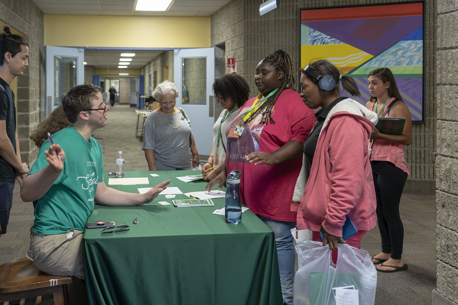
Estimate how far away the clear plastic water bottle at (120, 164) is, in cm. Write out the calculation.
Opposite edges: (120, 151), (120, 177)
Actual size ≈ 21.3 cm
Size in pixels = 177 − 151 = 26 px
Focal length ≈ 390 px
Depth = focal length × actual size ÷ size in pixels = 390 × 21.3 ÷ 26 = 319.5 cm
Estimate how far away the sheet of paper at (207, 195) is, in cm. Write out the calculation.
Opposite edges: (186, 195), (225, 192)
Actual size ≈ 24.4 cm
Size in pixels = √((225 − 186)² + (195 − 192)²) = 39 px
Depth = focal length × actual size ÷ size in pixels = 390 × 24.4 ÷ 39 = 244.0 cm
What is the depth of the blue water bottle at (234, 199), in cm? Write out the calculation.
Opposite edges: (233, 170), (233, 223)
Actual size ≈ 25.6 cm
Size in pixels = 223 − 170 = 53 px
Depth = focal length × actual size ÷ size in pixels = 390 × 25.6 ÷ 53 = 188.4 cm
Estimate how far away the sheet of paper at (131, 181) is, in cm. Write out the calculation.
Opposite edges: (108, 181), (148, 180)
Actual size ≈ 29.0 cm
Size in pixels = √((148 − 108)² + (181 − 180)²) = 40 px
Depth = focal length × actual size ÷ size in pixels = 390 × 29.0 ÷ 40 = 282.8 cm
